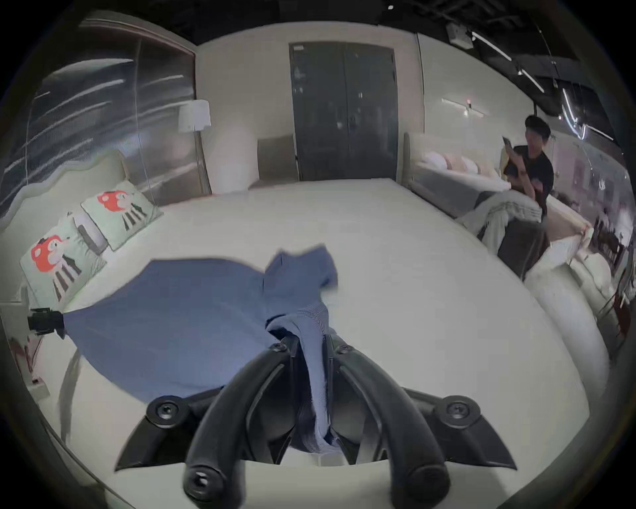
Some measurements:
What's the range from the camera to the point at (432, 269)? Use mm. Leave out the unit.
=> 347
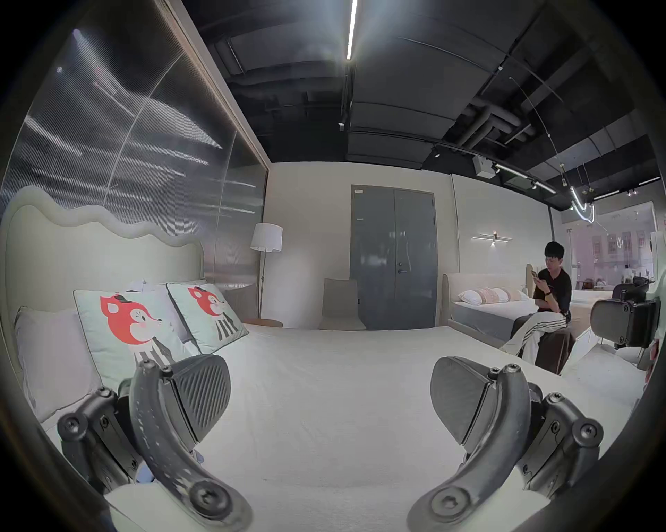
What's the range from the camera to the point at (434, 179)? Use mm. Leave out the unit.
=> 3046
